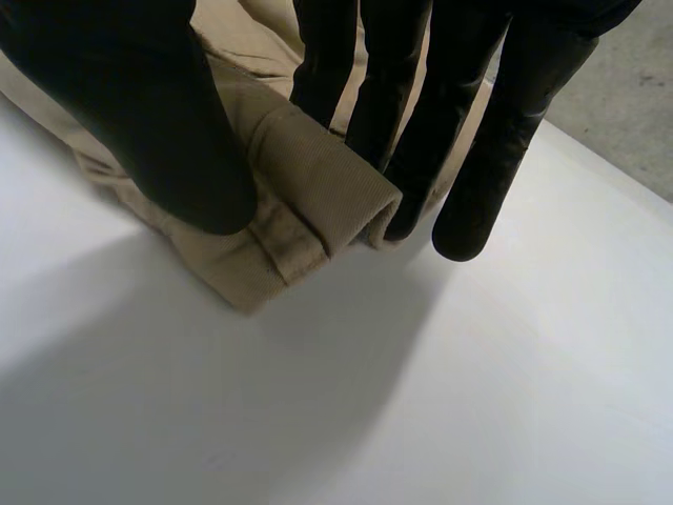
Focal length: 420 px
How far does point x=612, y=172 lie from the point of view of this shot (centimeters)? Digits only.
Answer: 58.7
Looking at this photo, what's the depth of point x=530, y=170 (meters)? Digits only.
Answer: 0.508
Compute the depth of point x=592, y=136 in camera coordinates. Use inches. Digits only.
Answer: 23.7
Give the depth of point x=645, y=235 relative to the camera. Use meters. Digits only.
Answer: 0.503
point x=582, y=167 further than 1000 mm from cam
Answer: No
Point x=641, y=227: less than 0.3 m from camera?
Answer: No
